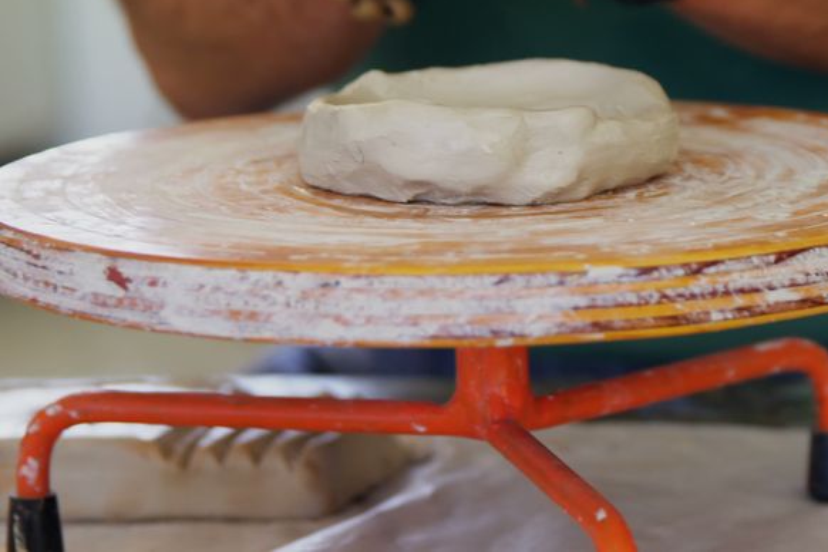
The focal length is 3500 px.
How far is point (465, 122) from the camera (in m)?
1.069
